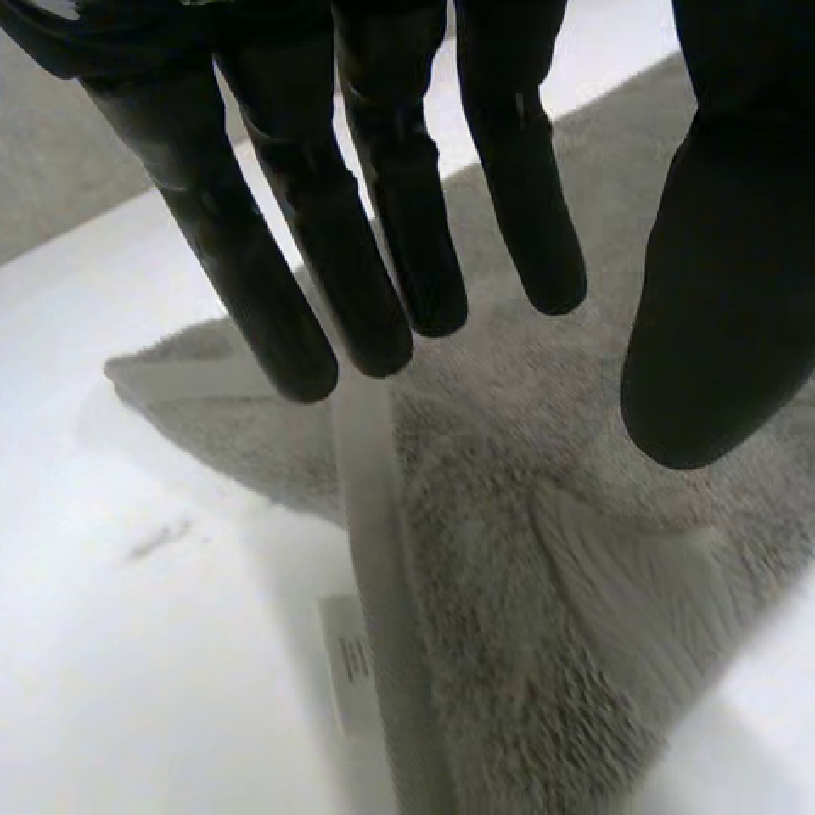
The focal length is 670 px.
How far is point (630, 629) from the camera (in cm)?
18.5
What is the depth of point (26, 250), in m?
0.68
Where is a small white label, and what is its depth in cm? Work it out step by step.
Location: (342, 612)
Endpoints: (329, 669), (373, 662)
Span in the image = sqrt((373 - 329)^2 + (669 - 662)^2) = 45 px
Real span: about 1.4 cm
Distance from the camera = focal length * real span / span in the image = 670 * 1.4 / 45 = 20.8 cm
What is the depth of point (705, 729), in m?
0.17
